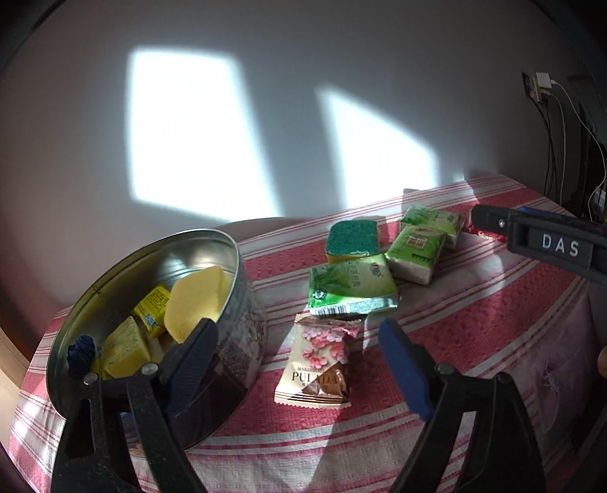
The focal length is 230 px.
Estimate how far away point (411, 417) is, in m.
0.108
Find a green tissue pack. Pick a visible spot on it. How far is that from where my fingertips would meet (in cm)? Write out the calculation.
Where the fingertips would meet: at (296, 319), depth ≈ 13.1 cm
Green tissue pack: at (361, 286), depth ≈ 17.9 cm
Forward = object depth - fingertip depth = 17.9 - 13.1 = 4.8 cm
Right of the fingertips ≈ 5.1 cm
Down from the fingertips ≈ -1.3 cm
Total distance = √(forward² + right² + down²) = √(4.8² + 5.1² + (-1.3)²) = 7.1 cm
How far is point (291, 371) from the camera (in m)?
0.144
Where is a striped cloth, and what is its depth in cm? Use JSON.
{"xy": [489, 308], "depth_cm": 14.9}
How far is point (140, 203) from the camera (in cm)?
30.4
